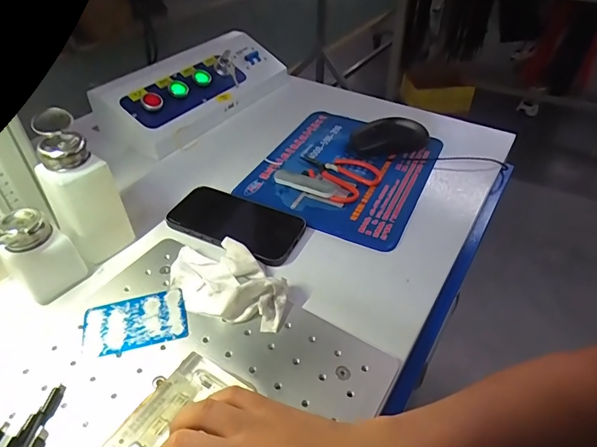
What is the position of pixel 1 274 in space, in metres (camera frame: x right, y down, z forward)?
(-0.284, 0.049, 0.392)

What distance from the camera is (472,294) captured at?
1.46 m

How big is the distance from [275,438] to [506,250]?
1.52 meters

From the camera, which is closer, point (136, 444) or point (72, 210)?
point (136, 444)

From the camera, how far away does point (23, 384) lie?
31.6cm

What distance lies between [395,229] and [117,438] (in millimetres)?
322

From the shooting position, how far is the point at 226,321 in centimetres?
36.2

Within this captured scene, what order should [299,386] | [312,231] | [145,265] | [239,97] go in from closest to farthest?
[299,386], [145,265], [312,231], [239,97]

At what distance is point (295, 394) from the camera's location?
314 mm

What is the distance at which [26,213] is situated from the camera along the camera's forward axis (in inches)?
14.07

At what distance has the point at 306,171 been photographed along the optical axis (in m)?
0.53

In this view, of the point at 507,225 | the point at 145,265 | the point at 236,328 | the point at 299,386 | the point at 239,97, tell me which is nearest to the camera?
the point at 299,386

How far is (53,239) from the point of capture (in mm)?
367

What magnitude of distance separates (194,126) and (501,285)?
1301mm

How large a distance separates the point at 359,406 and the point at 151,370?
0.17 m

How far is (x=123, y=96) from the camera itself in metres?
0.56

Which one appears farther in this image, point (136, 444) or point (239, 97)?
point (239, 97)

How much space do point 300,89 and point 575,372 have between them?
612 mm

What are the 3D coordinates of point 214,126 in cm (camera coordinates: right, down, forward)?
(-12.6, -14.5, 61.8)

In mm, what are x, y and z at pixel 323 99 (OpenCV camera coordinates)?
(46, -224, 743)

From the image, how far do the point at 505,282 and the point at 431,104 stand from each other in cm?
93.8

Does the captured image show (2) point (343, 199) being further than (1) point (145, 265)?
Yes

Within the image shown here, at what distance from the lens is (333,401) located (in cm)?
31.1
